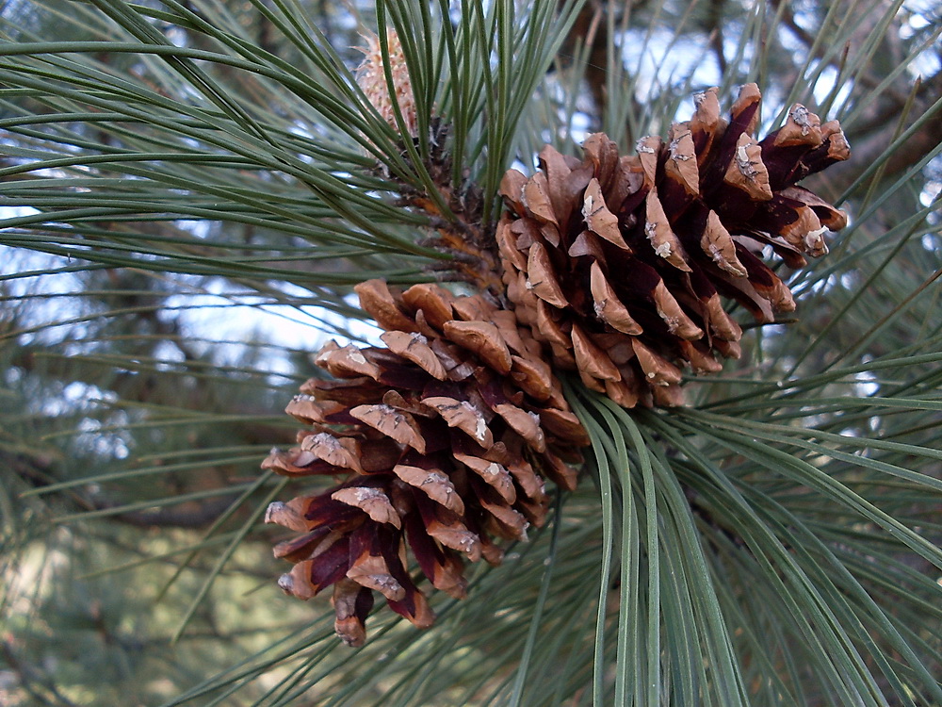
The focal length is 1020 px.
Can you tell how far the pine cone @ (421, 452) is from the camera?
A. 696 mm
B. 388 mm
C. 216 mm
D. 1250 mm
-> C. 216 mm
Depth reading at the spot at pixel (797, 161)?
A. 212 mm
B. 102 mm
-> A. 212 mm
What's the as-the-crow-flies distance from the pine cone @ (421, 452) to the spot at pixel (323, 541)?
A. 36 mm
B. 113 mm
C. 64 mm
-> A. 36 mm
